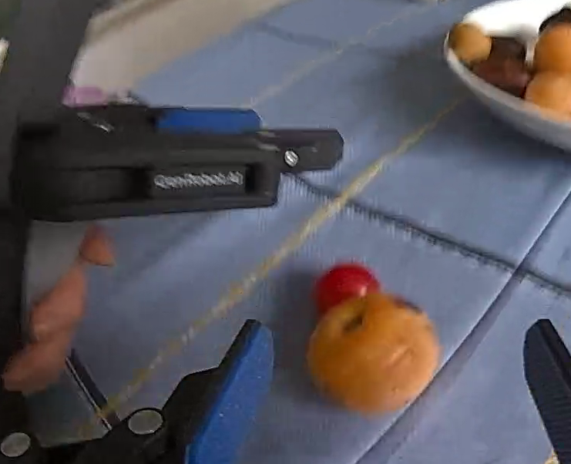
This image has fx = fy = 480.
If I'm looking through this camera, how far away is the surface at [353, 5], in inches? 19.9
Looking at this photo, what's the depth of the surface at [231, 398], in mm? 97
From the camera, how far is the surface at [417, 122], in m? 0.291
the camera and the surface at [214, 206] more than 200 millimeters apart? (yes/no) No
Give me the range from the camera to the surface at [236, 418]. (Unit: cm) 9.9
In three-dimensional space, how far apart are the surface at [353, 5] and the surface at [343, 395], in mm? 480
